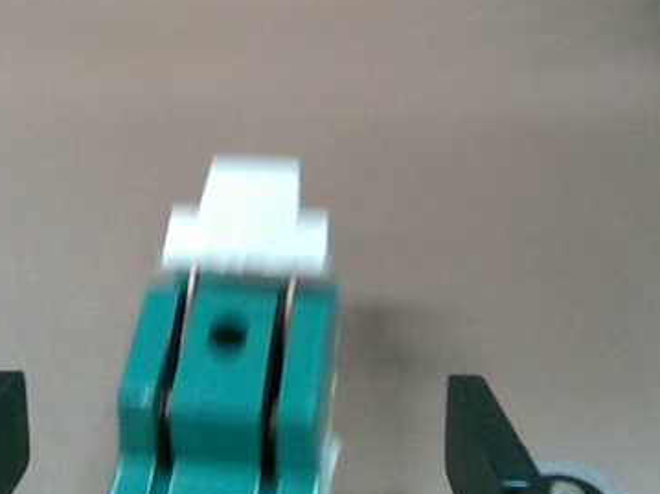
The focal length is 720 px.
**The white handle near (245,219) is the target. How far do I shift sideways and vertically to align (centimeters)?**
right 0.2 cm and up 4.4 cm

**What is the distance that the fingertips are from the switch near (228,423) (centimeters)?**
2.5 cm

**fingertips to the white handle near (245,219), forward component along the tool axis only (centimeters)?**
0.8 cm

